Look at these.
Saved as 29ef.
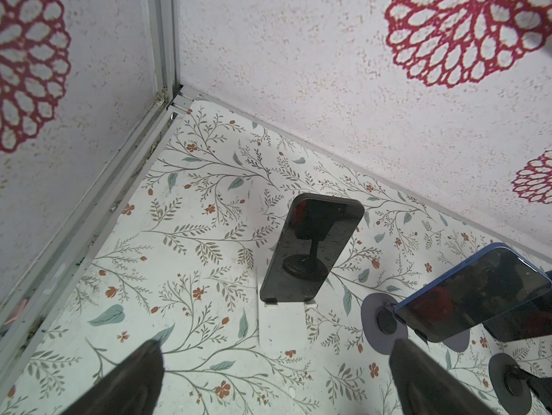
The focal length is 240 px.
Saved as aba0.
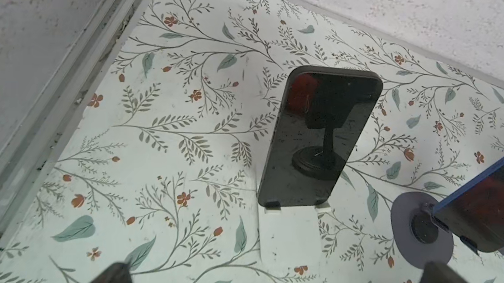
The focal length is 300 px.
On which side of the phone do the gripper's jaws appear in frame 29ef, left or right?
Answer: left
